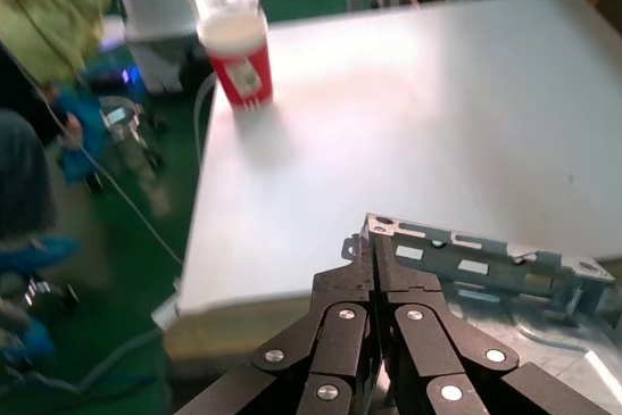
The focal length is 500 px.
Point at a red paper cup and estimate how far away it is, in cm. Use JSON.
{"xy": [233, 31], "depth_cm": 56.7}
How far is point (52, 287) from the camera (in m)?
1.420
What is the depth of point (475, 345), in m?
0.104
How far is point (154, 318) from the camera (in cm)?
133.7
